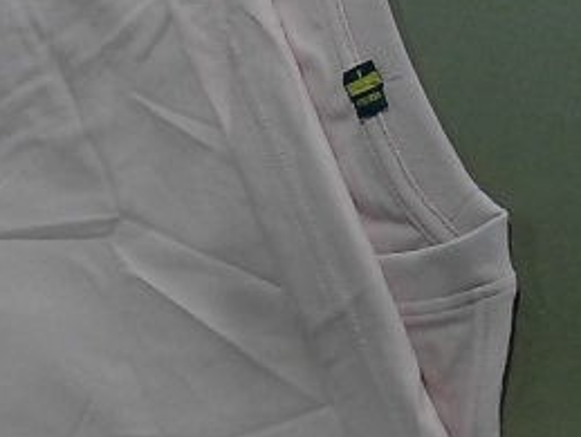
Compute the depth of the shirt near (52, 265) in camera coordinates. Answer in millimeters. 413 mm.
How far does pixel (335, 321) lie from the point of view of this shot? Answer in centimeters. 34.7 cm.
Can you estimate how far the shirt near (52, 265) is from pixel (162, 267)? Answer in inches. 2.1 in.
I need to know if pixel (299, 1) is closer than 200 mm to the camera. Nope.
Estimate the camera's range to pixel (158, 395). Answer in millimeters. 382 mm.
